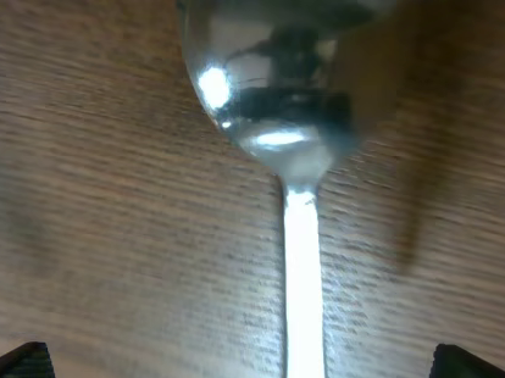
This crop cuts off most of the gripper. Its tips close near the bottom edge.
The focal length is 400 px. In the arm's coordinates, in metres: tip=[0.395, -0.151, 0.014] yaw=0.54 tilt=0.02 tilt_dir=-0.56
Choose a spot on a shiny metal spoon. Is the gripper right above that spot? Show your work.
Shiny metal spoon: pixel (295, 60)
Where the gripper would land: (235, 305)
Error right in the picture ≈ 0.011 m
Error up in the picture ≈ 0.067 m
Picture right, in the arm's axes = (cos(yaw), sin(yaw)) = (cos(0.54), sin(0.54)) = (0.858, 0.514)
Picture up, in the arm's axes = (-sin(yaw), cos(yaw)) = (-0.514, 0.858)
Move = error right × picture right + error up × picture up = 0.011 × (0.858, 0.514) + 0.067 × (-0.514, 0.858) = (-0.025, 0.063) m
Goal = tip + move = (0.395, -0.151) + (-0.025, 0.063) = (0.370, -0.088) m
Distance to move = √((-0.025)² + 0.063²) = 0.068 m
Lined up (within 0.02 m)? 0.068 ≥ 0.02, so no
